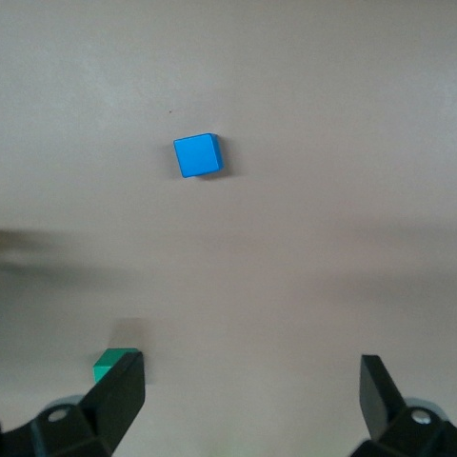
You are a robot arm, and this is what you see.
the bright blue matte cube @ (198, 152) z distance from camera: 474 millimeters
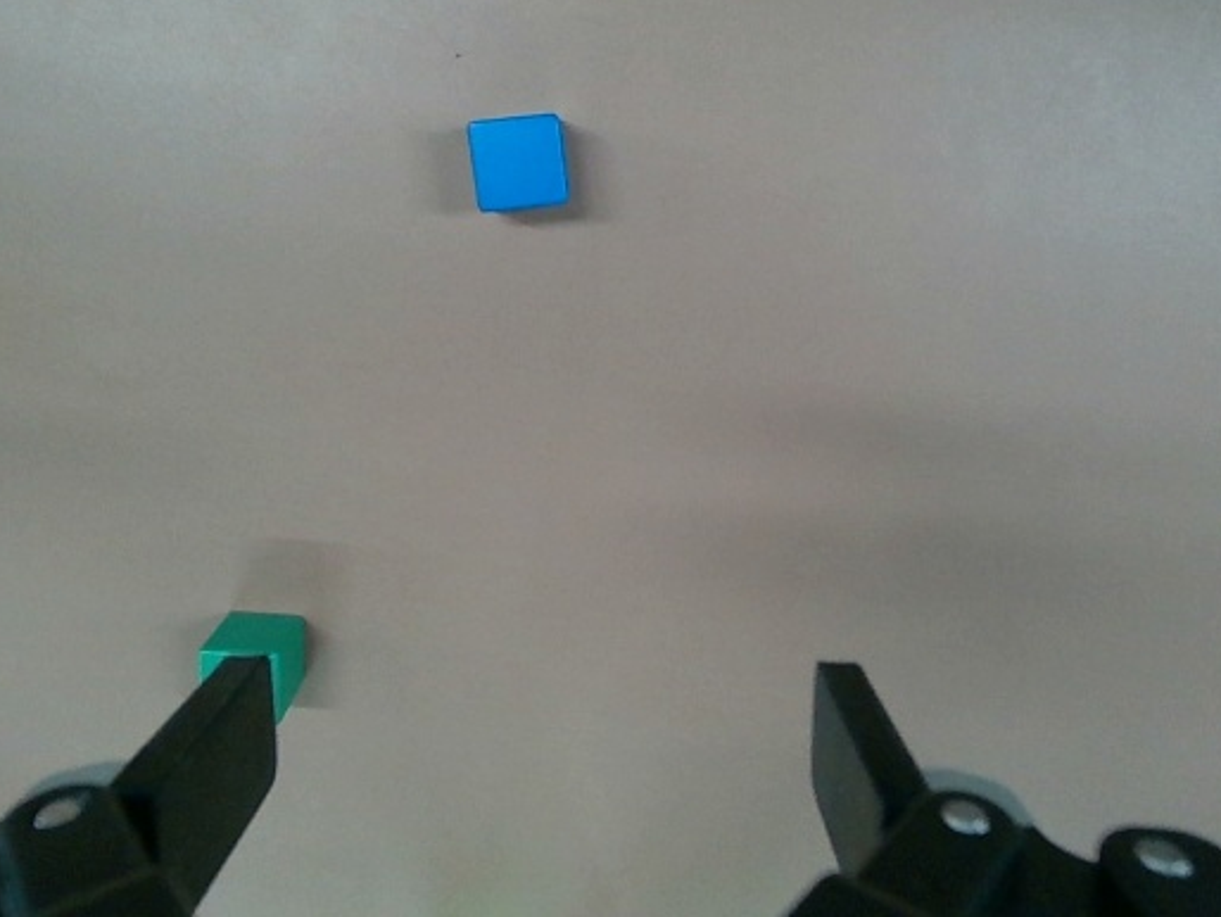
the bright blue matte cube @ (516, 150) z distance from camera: 500 millimeters
